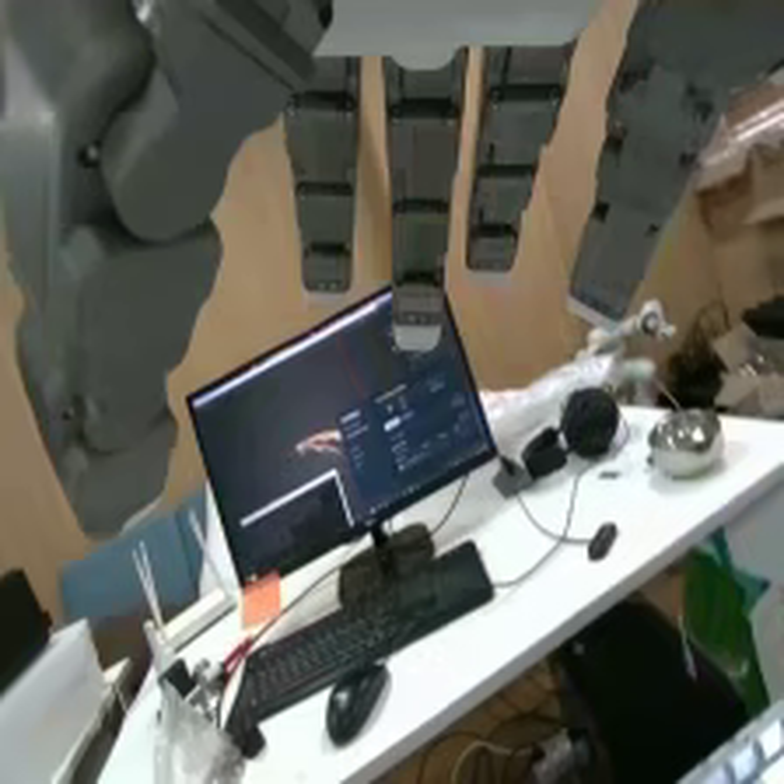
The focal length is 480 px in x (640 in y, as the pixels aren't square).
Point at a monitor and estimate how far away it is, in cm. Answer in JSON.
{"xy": [316, 442], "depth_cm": 95.8}
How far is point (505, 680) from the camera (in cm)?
61.5
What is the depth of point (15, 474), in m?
2.374
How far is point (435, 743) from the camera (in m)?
1.652
